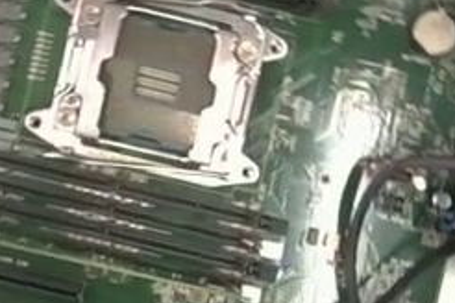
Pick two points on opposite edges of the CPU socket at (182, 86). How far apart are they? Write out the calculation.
Actual size ≈ 8.4 cm
Edge pixels: (63, 61), (253, 102)
Size in pixels = √((253 - 63)² + (102 - 61)²) = 194 px
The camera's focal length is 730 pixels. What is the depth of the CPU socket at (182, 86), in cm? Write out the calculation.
Distance from the camera = focal length × actual size / size in pixels = 730 × 8.4 / 194 = 31.6 cm
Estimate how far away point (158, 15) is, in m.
0.314
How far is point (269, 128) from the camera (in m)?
0.319
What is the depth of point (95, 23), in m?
0.313
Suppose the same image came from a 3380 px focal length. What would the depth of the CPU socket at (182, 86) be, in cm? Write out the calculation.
Distance from the camera = focal length × actual size / size in pixels = 3380 × 8.4 / 194 = 146.4 cm
